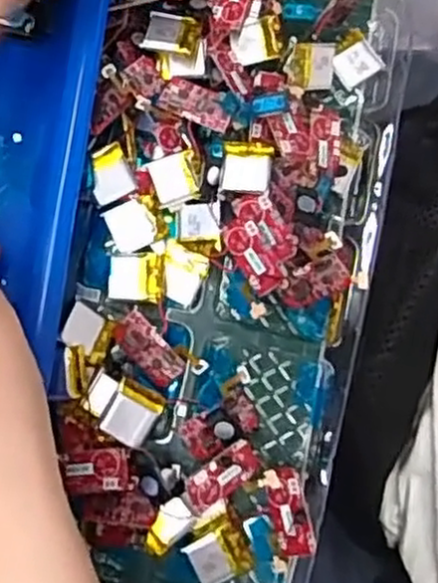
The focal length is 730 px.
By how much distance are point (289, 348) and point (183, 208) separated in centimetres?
6.8

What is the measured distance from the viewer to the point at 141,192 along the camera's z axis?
0.284 meters

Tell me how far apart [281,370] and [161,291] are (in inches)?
2.26

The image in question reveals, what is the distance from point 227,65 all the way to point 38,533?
0.609 ft

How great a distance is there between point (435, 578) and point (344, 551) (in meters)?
0.066

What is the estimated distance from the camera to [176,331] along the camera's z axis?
0.935ft

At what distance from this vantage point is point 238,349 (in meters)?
0.295

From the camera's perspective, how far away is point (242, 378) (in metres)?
0.289

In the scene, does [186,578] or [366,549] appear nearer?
[186,578]

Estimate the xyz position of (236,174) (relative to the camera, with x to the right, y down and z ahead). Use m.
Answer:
(0.006, -0.045, 0.276)

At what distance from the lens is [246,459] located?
0.277m

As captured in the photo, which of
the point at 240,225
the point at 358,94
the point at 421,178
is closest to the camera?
the point at 240,225

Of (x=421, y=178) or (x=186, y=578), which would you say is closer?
(x=186, y=578)

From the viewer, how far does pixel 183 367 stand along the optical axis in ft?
0.921

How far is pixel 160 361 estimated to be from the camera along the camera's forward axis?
11.08 inches

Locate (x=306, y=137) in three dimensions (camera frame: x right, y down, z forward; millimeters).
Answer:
(33, -59, 279)

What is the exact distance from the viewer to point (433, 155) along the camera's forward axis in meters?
0.411

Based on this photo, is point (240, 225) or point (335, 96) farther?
point (335, 96)

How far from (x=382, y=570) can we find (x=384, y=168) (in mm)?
255

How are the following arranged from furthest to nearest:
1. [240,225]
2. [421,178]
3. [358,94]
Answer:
[421,178], [358,94], [240,225]

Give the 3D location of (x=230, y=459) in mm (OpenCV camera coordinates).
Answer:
(4, 59, 273)

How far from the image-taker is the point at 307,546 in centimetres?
27.2

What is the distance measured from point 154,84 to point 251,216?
65 mm
